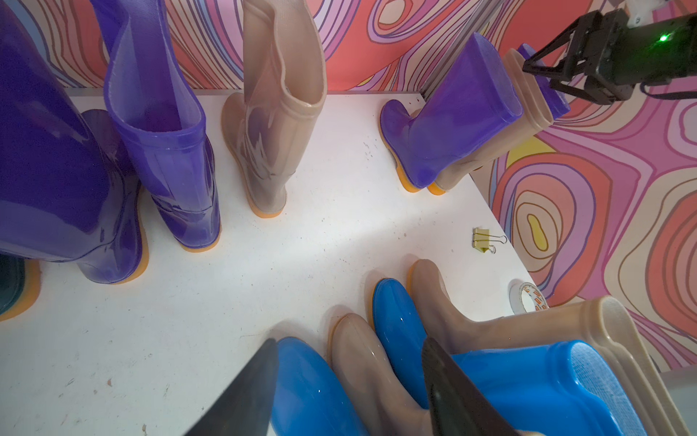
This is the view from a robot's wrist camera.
gripper tip distance to the purple boot at (473, 106) (inches) = 16.2
the beige rain boot at (596, 321) camera range (inches) = 9.0
required lateral move for the beige rain boot at (596, 321) = right
